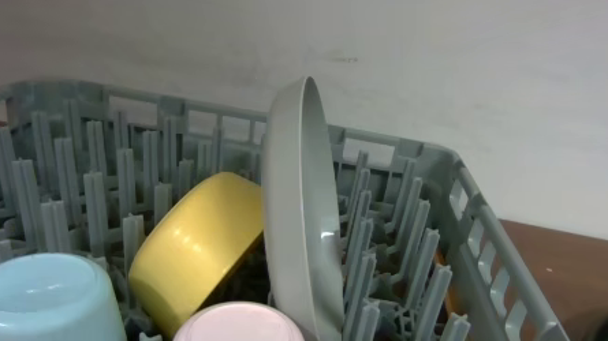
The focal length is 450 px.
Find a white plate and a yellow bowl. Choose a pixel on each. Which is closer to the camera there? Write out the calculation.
White plate: at (298, 183), depth ≈ 20.3 cm
Yellow bowl: at (201, 239), depth ≈ 25.2 cm
Comparison: 20.3 < 25.2
Closer: white plate
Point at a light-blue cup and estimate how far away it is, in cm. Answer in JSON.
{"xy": [44, 338], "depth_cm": 18.2}
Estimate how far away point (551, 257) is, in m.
0.559
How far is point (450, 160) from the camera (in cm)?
51.8
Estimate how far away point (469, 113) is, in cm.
57.6
